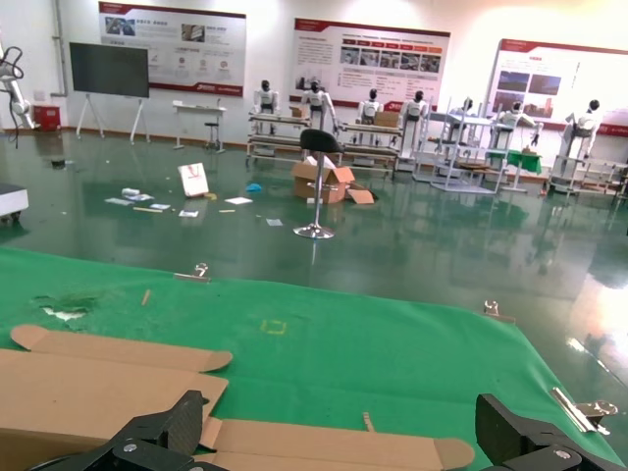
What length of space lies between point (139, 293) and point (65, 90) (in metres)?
5.883

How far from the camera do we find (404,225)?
358.0 centimetres

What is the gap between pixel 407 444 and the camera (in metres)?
0.430

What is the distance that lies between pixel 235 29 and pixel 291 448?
17.701 feet

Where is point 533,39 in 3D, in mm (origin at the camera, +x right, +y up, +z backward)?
(2512, 2296, -4396)

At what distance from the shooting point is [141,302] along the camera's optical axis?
66.9 cm

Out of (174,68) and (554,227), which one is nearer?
(554,227)

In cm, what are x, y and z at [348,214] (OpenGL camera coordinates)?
(31.8, 23.0, -374.7)

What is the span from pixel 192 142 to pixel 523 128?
14.339ft

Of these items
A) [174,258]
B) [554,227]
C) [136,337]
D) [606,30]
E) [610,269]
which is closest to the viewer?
[136,337]

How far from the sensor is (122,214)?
3.252 m

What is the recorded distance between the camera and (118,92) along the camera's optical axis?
5.262 meters

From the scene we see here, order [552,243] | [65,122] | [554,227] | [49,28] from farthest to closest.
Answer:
[65,122]
[49,28]
[554,227]
[552,243]

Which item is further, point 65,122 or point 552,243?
point 65,122

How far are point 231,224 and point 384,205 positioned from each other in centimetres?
168.0

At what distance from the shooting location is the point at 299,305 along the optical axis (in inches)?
28.06

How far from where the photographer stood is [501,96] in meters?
4.579

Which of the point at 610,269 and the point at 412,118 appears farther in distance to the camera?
the point at 412,118

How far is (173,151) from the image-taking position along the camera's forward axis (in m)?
5.548

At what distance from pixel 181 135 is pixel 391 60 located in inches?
120.23

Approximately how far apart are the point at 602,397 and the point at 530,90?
13.294 ft

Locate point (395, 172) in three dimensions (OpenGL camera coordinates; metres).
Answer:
(1.094, 0.904, -5.279)

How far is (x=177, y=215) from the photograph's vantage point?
3.382 metres
